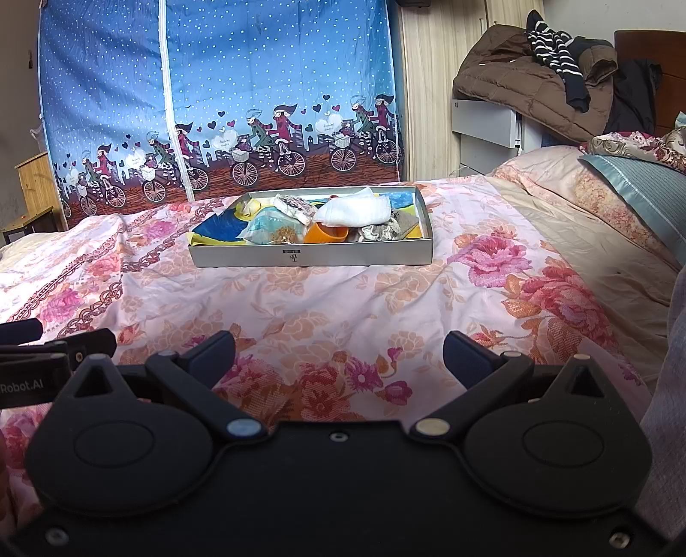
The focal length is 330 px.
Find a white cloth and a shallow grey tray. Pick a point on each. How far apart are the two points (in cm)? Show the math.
White cloth: at (360, 209), depth ≈ 45.6 cm
Shallow grey tray: at (401, 252), depth ≈ 43.7 cm
Gap across the image ≈ 8.1 cm
Depth gap = 45.6 - 43.7 = 1.9 cm
Total distance = √(gap across the image² + depth gap²) = √(8.1² + 1.9²) = 8.3 cm
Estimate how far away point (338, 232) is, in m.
0.46
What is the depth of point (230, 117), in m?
1.05
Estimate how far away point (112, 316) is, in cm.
37.2
